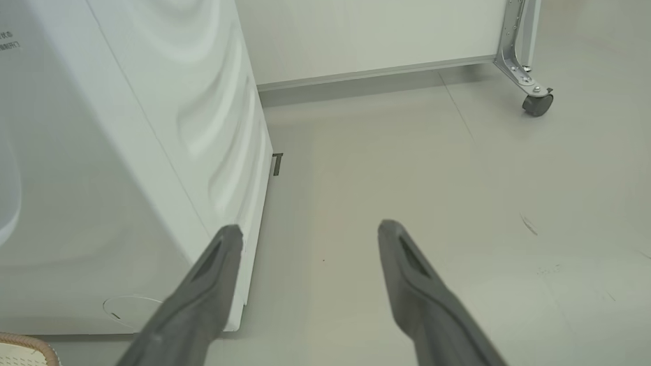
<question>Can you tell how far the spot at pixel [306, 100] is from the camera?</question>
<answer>The camera is 39.0 inches from the spot at pixel [306, 100].</answer>
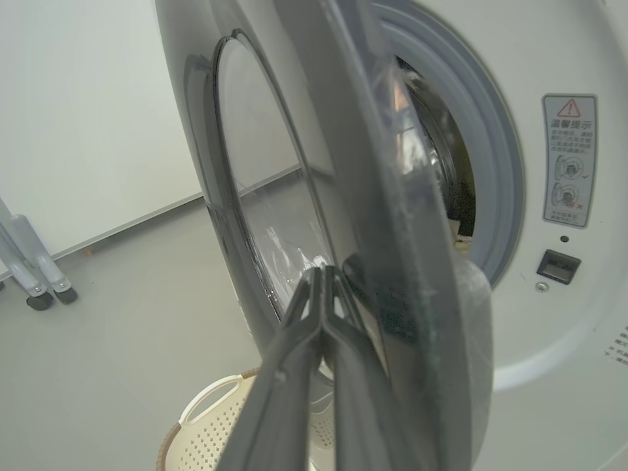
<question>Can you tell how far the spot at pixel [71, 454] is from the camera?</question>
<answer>The camera is 23.2 inches from the spot at pixel [71, 454].</answer>
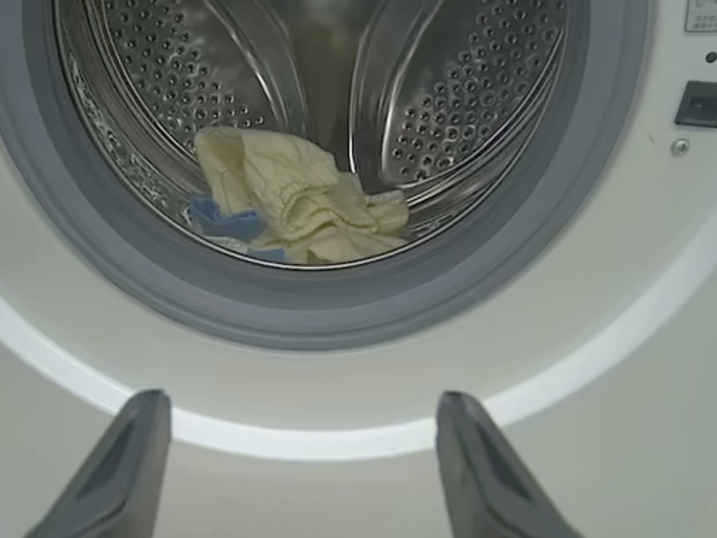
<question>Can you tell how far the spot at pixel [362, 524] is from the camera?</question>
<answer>The camera is 19.0 inches from the spot at pixel [362, 524].</answer>
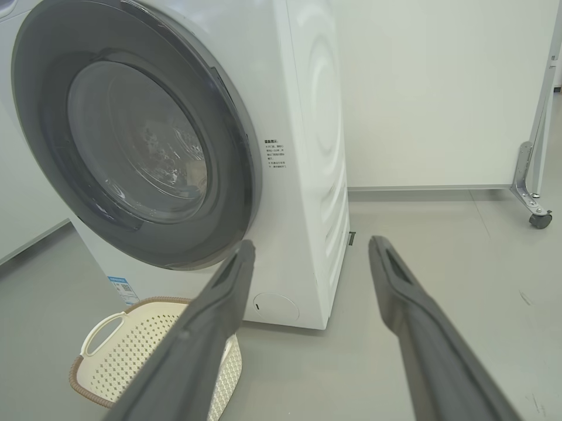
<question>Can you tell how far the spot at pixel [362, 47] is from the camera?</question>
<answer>The camera is 34.9 inches from the spot at pixel [362, 47].</answer>
